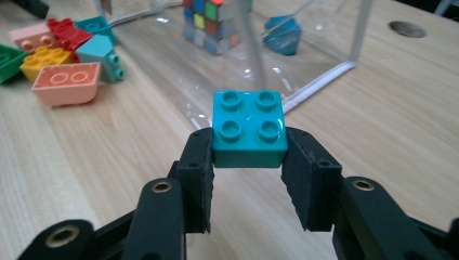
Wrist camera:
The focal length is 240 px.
Which fits the blank to make this true, closer to or farther from: 'the colour cube at <212, 20> is ___ the camera than the teal four-stud brick at <248, 129>'?
a) farther from
b) closer to
a) farther from

If the teal four-stud brick at <248, 129> gets picked up only if it is not closer to the camera than the blue brick at <282, 34>, does the teal four-stud brick at <248, 129> get picked up?
a) no
b) yes
a) no

Rotate the picture so its right edge becomes the top. Is the blue brick at <282, 34> now above or below the colour cube at <212, 20>?
a) below
b) above
b) above

In standard pixel coordinates, does the blue brick at <282, 34> have a larger x-coordinate than the colour cube at <212, 20>?
a) yes
b) no
a) yes

